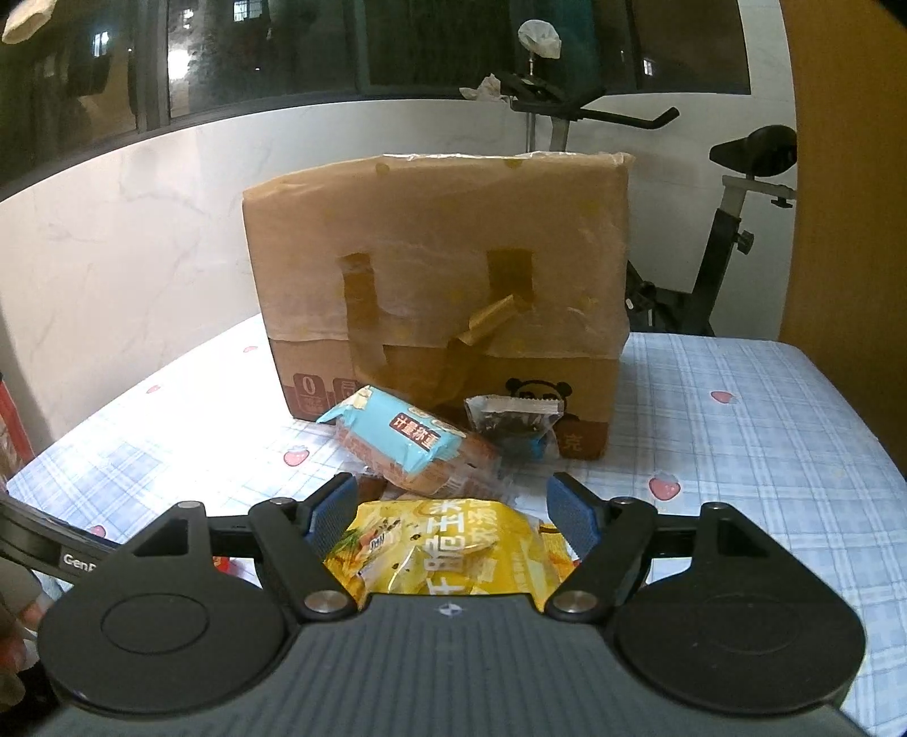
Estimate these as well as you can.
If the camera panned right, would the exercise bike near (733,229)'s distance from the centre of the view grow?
no
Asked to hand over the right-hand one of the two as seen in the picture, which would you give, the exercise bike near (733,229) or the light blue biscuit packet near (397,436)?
the exercise bike
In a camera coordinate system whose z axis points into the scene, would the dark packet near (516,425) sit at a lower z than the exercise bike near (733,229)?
yes
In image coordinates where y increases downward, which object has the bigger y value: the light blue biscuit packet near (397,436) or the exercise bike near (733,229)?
the light blue biscuit packet
